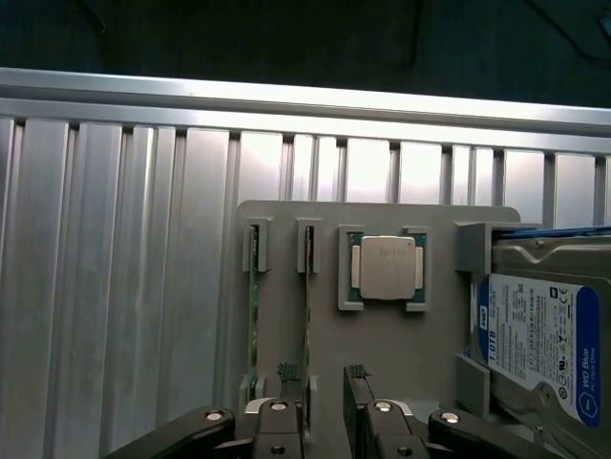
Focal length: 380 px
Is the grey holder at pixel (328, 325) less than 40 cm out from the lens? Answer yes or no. yes
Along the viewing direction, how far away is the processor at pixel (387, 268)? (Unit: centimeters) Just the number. 25.6
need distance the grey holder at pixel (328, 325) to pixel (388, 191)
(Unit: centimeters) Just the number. 10.7
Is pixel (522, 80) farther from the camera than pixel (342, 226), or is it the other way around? pixel (522, 80)
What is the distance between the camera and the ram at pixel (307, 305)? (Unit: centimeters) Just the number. 25.6
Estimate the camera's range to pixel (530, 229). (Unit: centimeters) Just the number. 23.4
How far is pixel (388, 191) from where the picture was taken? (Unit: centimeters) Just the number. 28.1
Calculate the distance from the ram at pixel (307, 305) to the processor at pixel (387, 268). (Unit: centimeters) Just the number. 5.9
